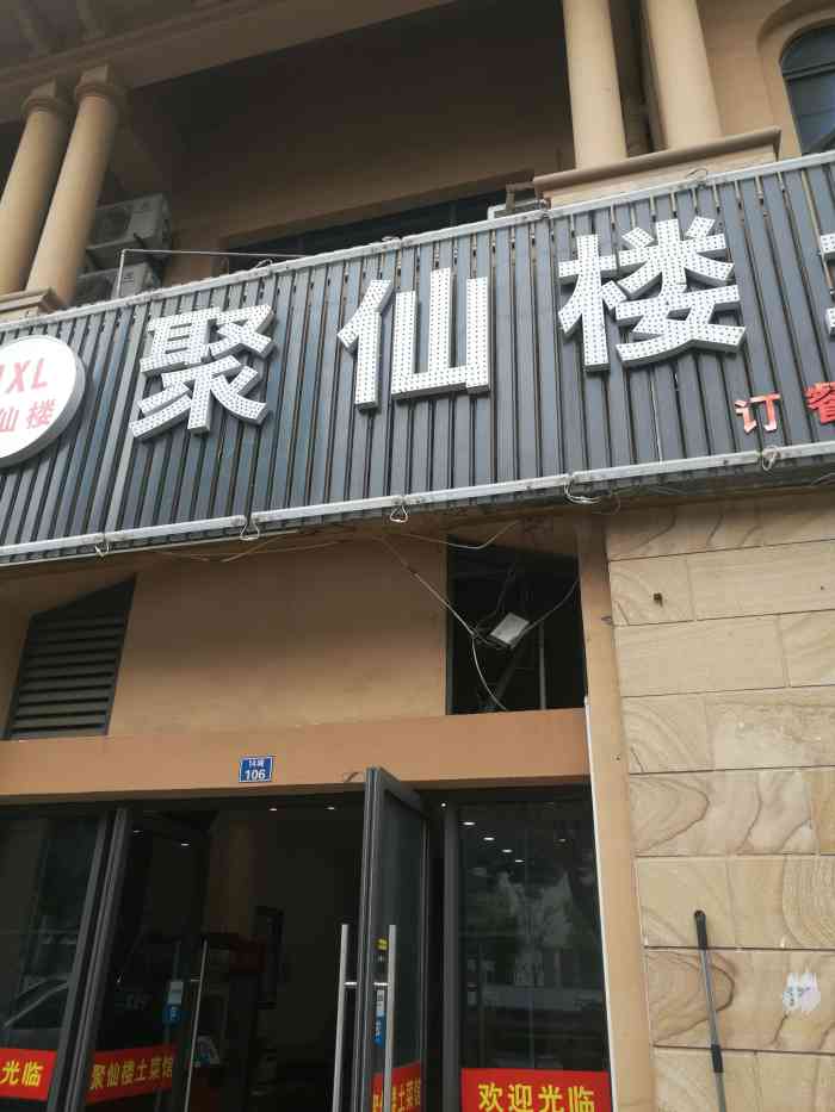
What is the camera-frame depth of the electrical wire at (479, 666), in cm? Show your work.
Edges: (480, 639), (494, 711)
Physical size parallel to the image plane ≈ 31.4 cm
Apparent size = √((494 − 480)² + (711 − 639)²) = 73 px
Focal length ≈ 870 px
Distance from the camera = focal length × physical size / apparent size = 870 × 31.4 / 73 = 374.2 cm
